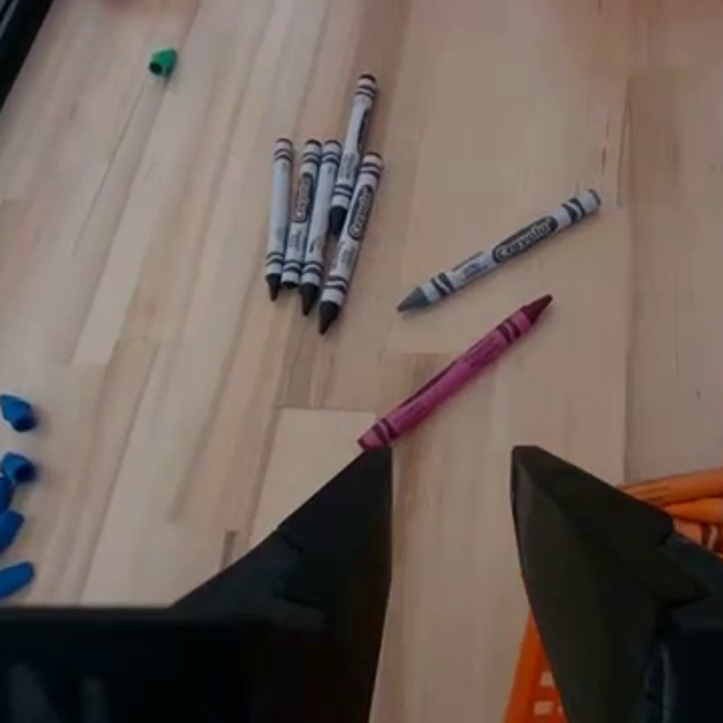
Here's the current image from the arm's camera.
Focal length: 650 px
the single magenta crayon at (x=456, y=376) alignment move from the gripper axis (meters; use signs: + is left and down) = [-0.01, 0.03]
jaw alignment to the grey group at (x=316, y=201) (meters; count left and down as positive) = [0.05, -0.03]
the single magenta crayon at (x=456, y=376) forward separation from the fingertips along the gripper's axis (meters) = 0.13
